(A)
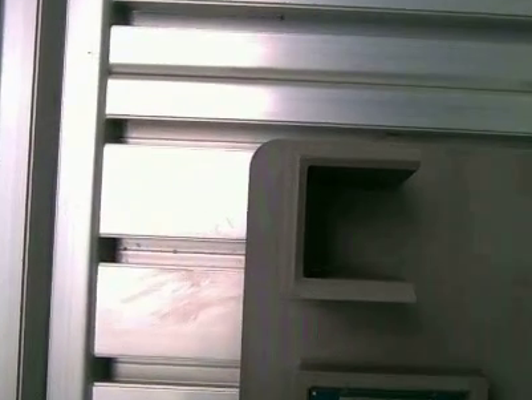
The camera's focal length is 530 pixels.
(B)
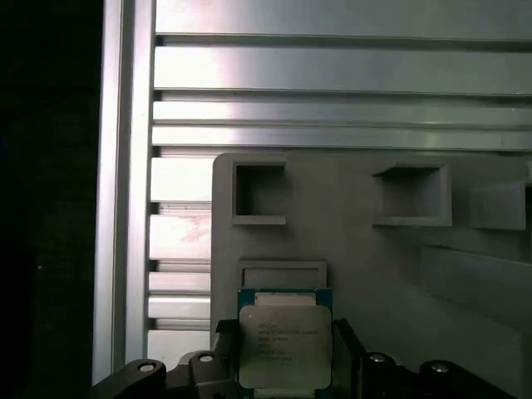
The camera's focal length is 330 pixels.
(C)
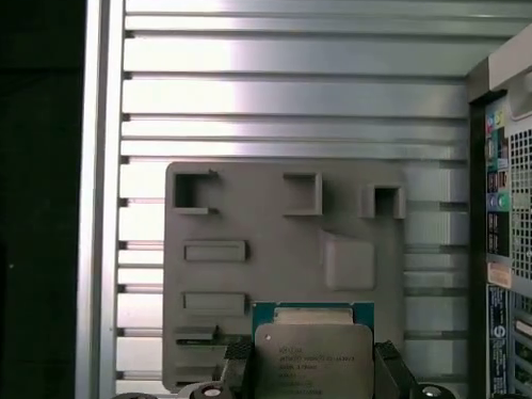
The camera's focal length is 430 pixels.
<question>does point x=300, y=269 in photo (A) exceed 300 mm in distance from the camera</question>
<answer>No</answer>
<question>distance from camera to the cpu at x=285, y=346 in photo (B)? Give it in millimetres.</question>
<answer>Close to 150 mm.</answer>
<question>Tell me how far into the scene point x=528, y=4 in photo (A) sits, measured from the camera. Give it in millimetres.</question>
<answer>Its depth is about 175 mm.</answer>
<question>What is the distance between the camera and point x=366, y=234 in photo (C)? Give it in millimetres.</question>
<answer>The camera is 384 mm from point x=366, y=234 in photo (C).</answer>
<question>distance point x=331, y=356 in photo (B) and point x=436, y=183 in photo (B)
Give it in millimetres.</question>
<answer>My estimate is 118 mm.</answer>
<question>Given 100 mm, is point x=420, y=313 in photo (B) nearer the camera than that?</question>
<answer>No</answer>
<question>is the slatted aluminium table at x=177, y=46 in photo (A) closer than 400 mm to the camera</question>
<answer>Yes</answer>
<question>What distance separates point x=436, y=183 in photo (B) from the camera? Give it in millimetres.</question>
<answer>195 mm from the camera.</answer>
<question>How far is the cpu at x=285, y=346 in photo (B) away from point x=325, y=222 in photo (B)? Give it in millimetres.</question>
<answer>The distance is about 95 mm.</answer>
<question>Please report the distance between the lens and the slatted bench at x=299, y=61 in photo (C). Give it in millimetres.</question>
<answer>Looks like 395 mm.</answer>
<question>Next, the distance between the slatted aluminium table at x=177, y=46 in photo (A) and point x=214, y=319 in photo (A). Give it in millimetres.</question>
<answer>It's about 93 mm.</answer>
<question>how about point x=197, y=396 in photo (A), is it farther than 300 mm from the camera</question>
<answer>No</answer>
